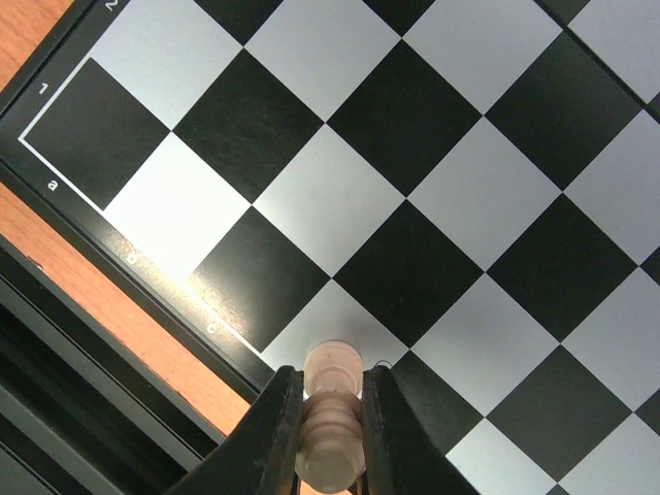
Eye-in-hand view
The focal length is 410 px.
<question>From where this photo was taken, how far away is the spot at pixel (611, 384)? In centimetres, please.</question>
<answer>Around 12.0 cm.</answer>
<question>From where this photo was taken, how far away is the spot at pixel (175, 117)? In centimetres, please.</question>
<answer>Around 11.6 cm.</answer>
<question>From where this photo was taken, how far away is the spot at pixel (641, 152)? In centimetres, please.</question>
<answer>Around 11.3 cm.</answer>
<question>From where this photo was taken, how far away is the spot at pixel (375, 357)? In centimetres, please.</question>
<answer>Around 12.1 cm.</answer>
<question>From where this photo was taken, how far away is the spot at pixel (581, 437)? In centimetres, please.</question>
<answer>Around 12.2 cm.</answer>
<question>From where this photo was taken, how far away is the spot at pixel (343, 357)? In centimetres, please.</question>
<answer>Around 11.1 cm.</answer>
